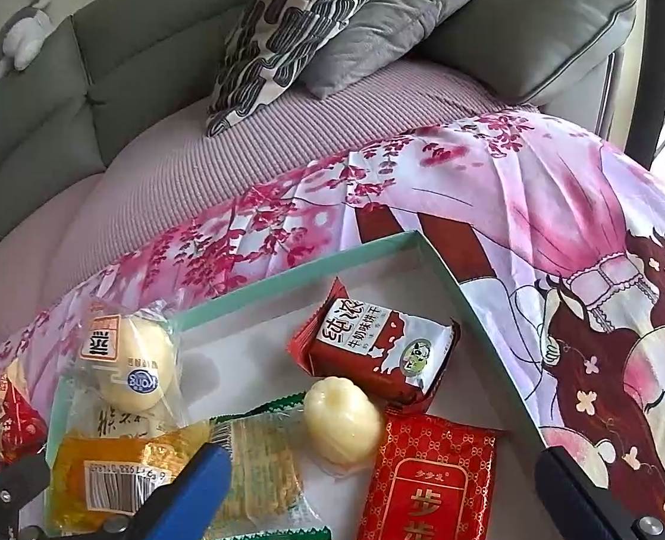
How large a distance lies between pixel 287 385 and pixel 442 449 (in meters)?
0.095

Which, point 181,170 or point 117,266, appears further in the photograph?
point 181,170

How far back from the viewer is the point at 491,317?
19.4 centimetres

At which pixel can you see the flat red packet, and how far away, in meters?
(416, 533), 0.117 meters

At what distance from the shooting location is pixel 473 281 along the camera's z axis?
0.709 feet

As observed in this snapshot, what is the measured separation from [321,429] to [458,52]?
545 mm

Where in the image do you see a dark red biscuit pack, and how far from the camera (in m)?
(380, 360), 0.165 m

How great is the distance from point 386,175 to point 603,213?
0.615 ft

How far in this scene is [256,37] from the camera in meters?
0.428

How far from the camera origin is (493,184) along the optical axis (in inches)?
10.86

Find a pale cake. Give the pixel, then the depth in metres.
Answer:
(341, 423), 0.141 metres

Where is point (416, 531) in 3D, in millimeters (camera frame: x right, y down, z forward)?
(32, 105, 117)

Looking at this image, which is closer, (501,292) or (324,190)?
(501,292)

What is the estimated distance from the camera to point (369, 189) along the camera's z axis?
313mm

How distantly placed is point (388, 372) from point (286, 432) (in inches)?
2.17

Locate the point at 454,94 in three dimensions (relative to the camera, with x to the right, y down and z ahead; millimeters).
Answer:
(152, -243, 435)

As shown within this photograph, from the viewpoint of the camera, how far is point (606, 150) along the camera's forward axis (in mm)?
285

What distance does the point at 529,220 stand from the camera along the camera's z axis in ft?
0.784

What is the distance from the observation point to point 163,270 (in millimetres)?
313

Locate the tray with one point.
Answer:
(513, 534)

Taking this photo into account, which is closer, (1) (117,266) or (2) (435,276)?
(2) (435,276)
